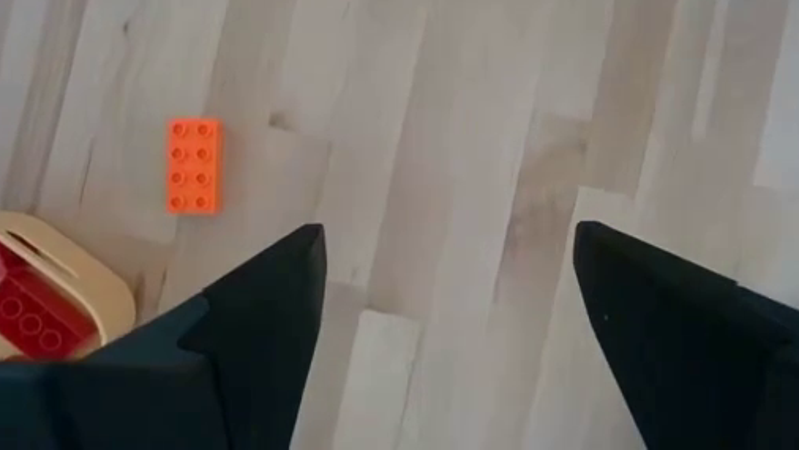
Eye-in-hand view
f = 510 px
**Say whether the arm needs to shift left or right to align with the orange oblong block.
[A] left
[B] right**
A

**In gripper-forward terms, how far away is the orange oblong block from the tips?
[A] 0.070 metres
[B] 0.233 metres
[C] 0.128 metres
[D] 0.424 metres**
B

